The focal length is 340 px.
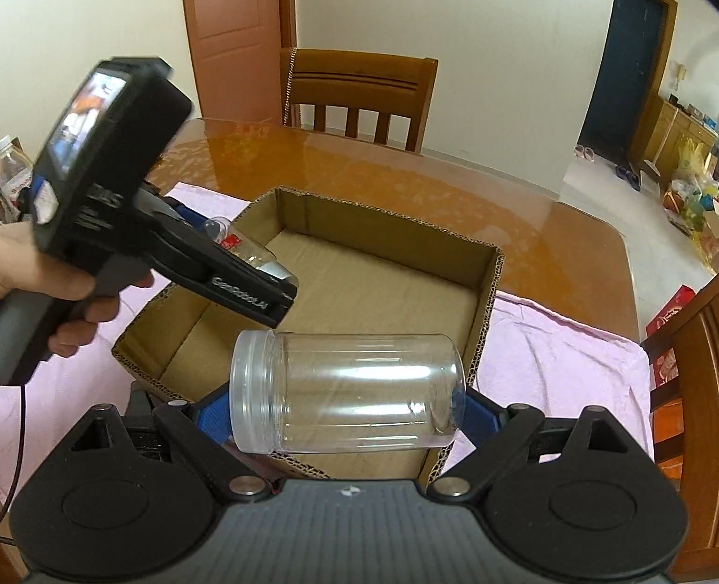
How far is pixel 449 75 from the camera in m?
1.642

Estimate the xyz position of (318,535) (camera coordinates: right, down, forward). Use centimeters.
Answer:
(-0.6, 3.7, 4.3)

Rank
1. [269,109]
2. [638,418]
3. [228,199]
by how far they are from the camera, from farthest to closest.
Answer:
1. [269,109]
2. [228,199]
3. [638,418]

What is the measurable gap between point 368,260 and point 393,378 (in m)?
0.266

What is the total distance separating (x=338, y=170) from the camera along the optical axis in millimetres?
526

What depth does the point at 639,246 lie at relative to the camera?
169.9 centimetres

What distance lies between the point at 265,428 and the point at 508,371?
0.265 metres

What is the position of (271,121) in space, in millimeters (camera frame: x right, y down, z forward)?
(-567, -1124, 2028)

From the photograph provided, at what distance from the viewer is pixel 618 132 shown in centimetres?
262.3

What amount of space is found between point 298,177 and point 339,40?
1.817 metres

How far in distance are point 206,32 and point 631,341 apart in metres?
1.960

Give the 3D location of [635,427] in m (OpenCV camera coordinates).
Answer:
(0.286, 0.134, 0.251)

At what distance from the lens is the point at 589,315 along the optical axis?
0.353 metres

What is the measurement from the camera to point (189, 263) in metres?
0.141

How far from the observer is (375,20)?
153.3cm

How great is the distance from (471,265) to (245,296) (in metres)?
0.242

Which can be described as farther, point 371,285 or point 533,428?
point 371,285

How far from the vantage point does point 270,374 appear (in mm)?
111

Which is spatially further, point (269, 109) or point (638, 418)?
point (269, 109)

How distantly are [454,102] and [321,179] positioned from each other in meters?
1.680

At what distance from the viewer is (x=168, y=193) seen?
0.491m

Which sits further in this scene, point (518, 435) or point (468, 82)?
point (468, 82)

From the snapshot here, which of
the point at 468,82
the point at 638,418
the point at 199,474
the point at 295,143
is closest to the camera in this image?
the point at 199,474
